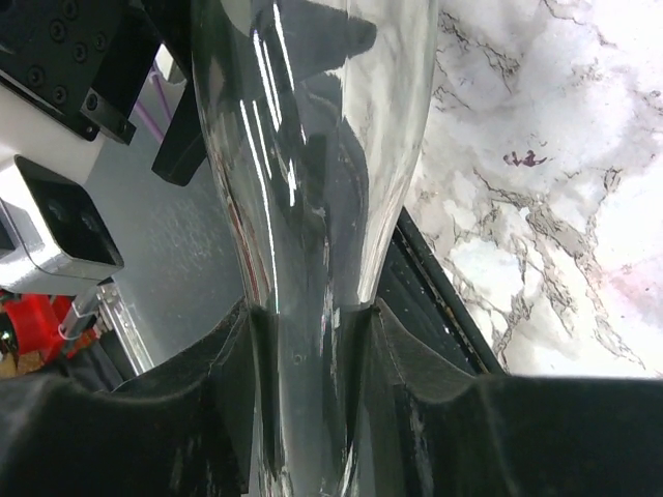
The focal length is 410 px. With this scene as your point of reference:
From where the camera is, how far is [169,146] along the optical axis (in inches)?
7.14

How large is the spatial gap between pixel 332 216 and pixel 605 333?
0.228 meters

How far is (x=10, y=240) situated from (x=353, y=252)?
102 mm

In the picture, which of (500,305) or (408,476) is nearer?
(408,476)

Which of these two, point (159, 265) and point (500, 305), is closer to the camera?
point (500, 305)

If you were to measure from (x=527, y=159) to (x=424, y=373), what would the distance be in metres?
0.222

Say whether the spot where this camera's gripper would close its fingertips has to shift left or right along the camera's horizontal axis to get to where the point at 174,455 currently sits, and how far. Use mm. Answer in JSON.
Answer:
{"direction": "left", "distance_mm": 17}

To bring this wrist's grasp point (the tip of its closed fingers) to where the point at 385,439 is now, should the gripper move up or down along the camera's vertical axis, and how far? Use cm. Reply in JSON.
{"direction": "down", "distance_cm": 1.8}

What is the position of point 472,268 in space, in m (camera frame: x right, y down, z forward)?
(0.100, 0.013, 0.294)

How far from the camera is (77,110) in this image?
0.130 metres

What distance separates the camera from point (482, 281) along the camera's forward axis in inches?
11.49

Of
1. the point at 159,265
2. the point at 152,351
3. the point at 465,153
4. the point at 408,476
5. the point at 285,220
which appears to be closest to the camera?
the point at 408,476

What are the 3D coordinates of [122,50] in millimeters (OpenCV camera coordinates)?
(-82, -78, 156)

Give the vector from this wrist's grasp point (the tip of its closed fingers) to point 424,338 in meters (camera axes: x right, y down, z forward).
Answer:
(0.078, 0.051, 0.180)

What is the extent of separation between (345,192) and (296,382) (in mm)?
58

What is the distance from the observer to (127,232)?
61.7 cm

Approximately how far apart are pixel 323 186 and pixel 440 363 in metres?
0.054

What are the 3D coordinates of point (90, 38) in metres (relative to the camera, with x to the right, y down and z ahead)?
(-0.077, -0.067, 0.127)

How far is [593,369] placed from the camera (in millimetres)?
259

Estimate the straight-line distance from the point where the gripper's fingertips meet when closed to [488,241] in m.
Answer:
0.177

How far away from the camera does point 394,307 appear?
34.0cm

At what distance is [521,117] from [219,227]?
33.6 cm

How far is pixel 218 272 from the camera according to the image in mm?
491

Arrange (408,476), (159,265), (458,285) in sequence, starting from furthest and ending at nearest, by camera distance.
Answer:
(159,265) → (458,285) → (408,476)

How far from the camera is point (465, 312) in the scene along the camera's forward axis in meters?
0.305

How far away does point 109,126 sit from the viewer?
0.156 meters

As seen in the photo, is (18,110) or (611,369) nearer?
(18,110)
